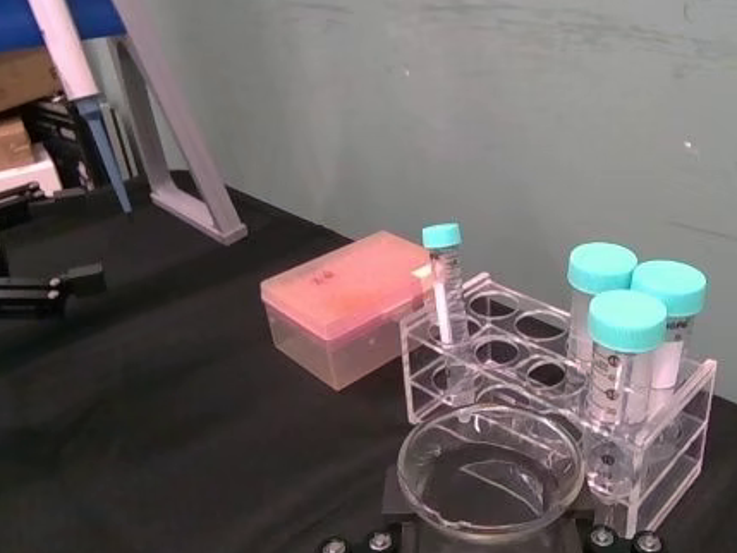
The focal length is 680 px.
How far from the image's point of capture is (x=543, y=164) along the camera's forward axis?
2.594 feet

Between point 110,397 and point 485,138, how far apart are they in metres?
0.549

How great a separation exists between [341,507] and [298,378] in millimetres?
119

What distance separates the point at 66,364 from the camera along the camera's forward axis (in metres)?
0.530

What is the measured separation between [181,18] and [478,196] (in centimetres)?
77.7

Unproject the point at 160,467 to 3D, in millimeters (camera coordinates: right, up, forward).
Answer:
(-124, -115, 425)

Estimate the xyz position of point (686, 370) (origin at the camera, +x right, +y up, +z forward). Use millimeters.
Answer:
(161, -48, 330)

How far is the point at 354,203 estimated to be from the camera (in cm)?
113.2

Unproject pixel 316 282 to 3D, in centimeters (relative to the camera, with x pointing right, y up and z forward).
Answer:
(-3.5, -0.4, 48.5)

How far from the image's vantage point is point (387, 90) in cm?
95.3

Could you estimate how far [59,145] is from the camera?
5.921ft

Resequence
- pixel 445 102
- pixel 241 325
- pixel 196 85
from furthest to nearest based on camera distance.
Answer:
1. pixel 196 85
2. pixel 445 102
3. pixel 241 325

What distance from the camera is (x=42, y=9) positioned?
542mm

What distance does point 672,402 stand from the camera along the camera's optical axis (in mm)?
309

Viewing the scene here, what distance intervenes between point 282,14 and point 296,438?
0.830 m

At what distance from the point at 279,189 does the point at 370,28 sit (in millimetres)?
454

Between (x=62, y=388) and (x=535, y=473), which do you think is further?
(x=62, y=388)

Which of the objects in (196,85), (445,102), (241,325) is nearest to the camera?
(241,325)

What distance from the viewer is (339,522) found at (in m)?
0.370

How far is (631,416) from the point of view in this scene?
0.307 meters

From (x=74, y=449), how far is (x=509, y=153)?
58.2 cm

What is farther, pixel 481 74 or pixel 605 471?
pixel 481 74

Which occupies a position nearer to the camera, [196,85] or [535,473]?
[535,473]
